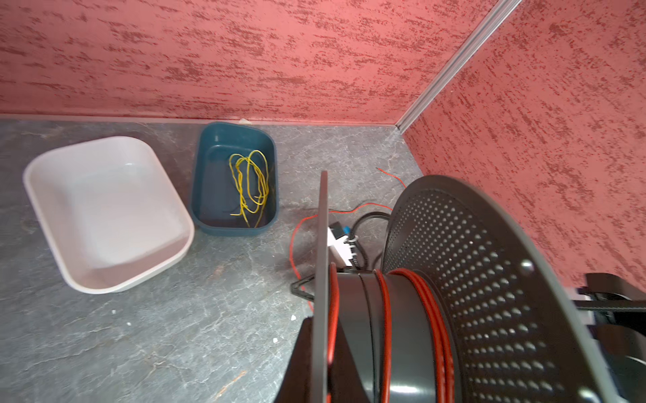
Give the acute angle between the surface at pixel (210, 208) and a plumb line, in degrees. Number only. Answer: 88
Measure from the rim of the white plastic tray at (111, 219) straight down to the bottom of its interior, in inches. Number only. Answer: 2.5
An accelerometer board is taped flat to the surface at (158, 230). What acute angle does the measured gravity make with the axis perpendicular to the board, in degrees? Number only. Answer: 3
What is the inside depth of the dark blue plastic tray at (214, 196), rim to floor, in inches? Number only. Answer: 2.4
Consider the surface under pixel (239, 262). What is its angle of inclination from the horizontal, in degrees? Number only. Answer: 0
